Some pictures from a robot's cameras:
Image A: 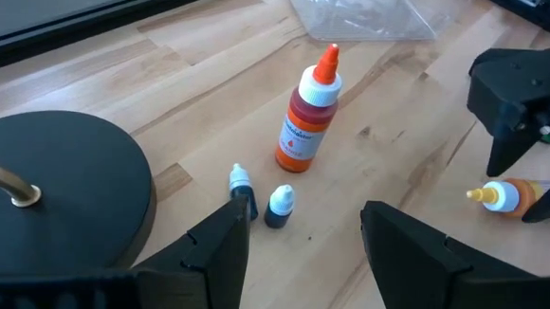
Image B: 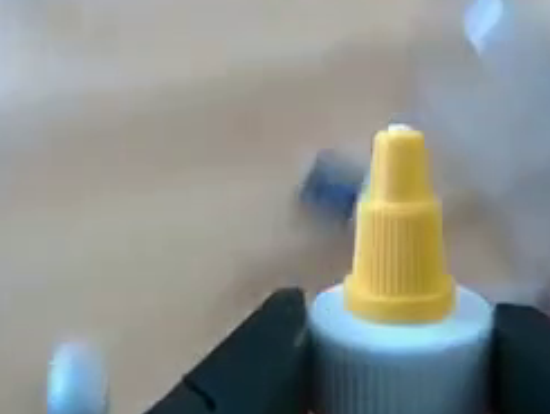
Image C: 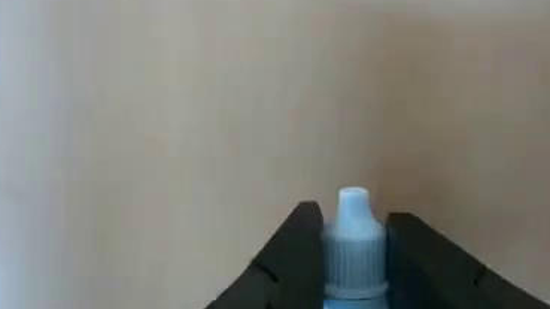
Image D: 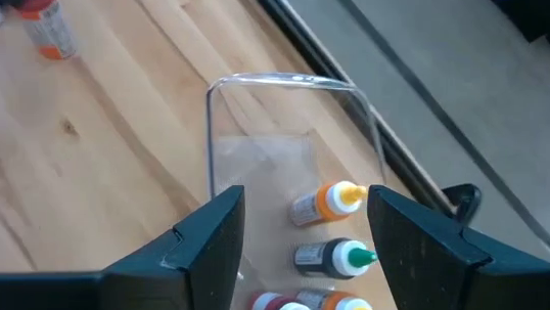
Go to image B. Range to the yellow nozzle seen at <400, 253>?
Approx. 95mm

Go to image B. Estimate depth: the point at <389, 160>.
Approx. 95mm

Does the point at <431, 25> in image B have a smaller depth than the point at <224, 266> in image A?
No

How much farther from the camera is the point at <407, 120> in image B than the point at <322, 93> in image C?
273mm

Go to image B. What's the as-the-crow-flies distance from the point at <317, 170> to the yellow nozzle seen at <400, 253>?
Approx. 259mm

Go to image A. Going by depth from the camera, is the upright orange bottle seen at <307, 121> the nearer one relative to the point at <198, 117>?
Yes

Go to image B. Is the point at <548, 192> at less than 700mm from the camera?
Yes

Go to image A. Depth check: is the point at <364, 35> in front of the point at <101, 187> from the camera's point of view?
No

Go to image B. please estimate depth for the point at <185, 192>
Approx. 332mm

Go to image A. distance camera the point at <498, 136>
Approx. 213mm

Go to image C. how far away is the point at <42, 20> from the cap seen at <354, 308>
Approx. 104mm

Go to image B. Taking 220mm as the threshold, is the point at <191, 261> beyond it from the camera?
Yes

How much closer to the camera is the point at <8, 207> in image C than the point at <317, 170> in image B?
215mm

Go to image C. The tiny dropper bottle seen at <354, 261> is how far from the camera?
Approx. 86mm

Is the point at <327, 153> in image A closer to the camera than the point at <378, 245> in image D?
No

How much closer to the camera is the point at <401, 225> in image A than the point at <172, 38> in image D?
309mm

